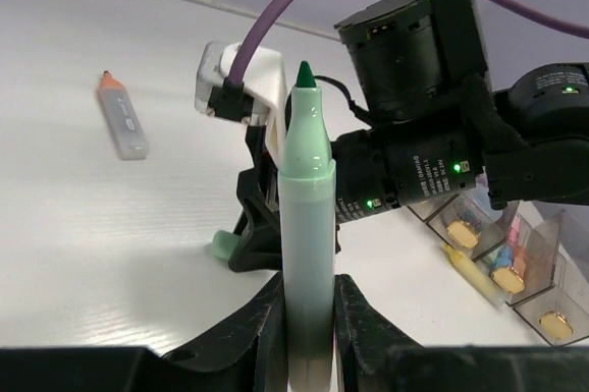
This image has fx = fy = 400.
### Between the yellow pen at (474, 277) and the orange-capped pen at (122, 114), which is nearer the lens?
the orange-capped pen

### Would you say the tray at (571, 282) or the pale green pen at (308, 180) is farther from the camera?
the tray

### Across, is the orange-capped pen at (122, 114) bigger than 5 cm? (Y/N)
N

